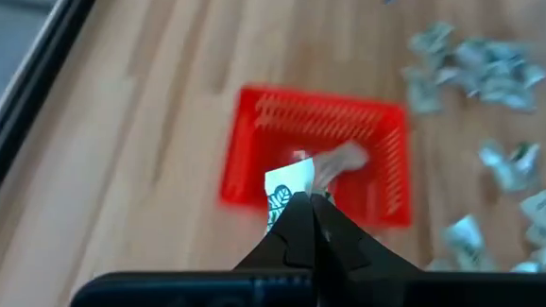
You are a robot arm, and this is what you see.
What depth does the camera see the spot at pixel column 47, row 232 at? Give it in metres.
0.277 metres, roughly.
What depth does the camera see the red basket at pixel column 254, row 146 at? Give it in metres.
0.315 metres, roughly.
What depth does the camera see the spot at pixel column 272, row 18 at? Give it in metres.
0.395 metres, roughly.
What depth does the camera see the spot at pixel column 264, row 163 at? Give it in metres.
0.308 metres, roughly.
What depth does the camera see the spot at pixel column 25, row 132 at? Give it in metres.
0.314 metres, roughly.
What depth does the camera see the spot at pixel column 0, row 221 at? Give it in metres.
0.280 metres, roughly.
